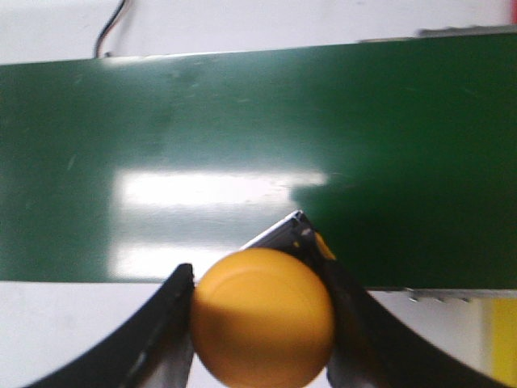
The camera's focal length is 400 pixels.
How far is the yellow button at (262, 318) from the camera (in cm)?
9.8
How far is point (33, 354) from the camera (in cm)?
34.4
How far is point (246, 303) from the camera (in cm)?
9.4
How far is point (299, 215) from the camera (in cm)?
12.9
